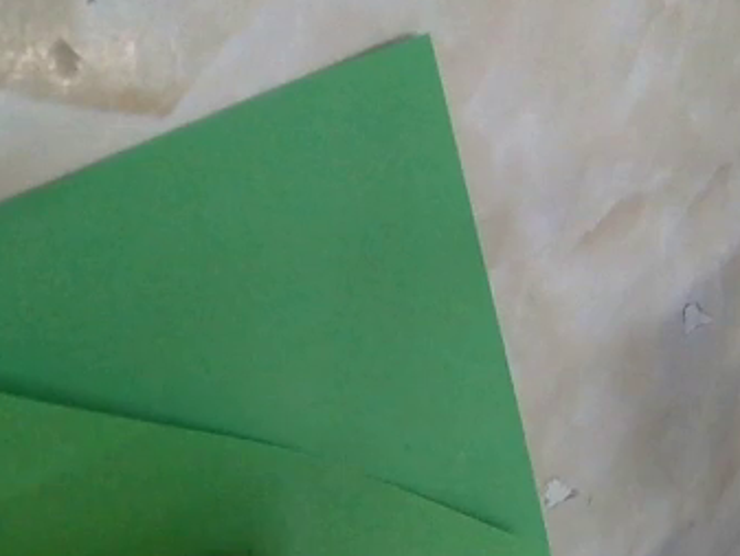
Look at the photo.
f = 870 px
[request] Quick one: point (x=321, y=407) or point (x=115, y=297), which is farther out from the camera?
[reply] point (x=321, y=407)
[request] The paper seen at (x=207, y=313) — depth, in inches? Round it. Digits only.
[reply] 3
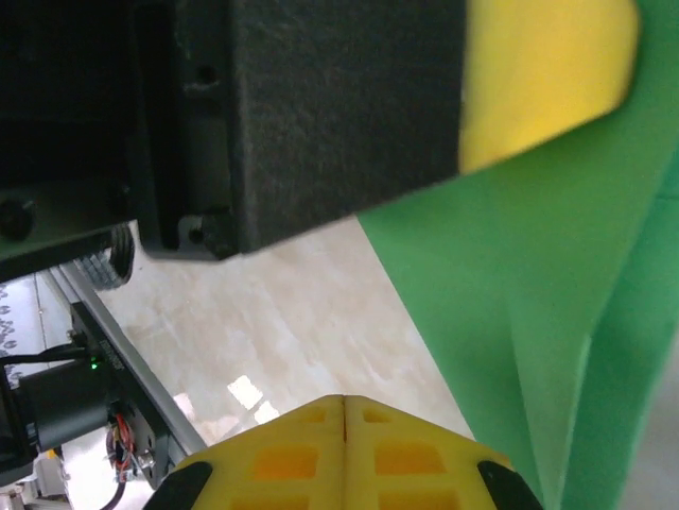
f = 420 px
[request] Quick one: point (x=552, y=289) or point (x=653, y=53), which is farther out from the camera?
[reply] point (x=552, y=289)
[request] The creased paper seen at (x=552, y=287) — depth, in inches? Round it. Digits only.
[reply] 4
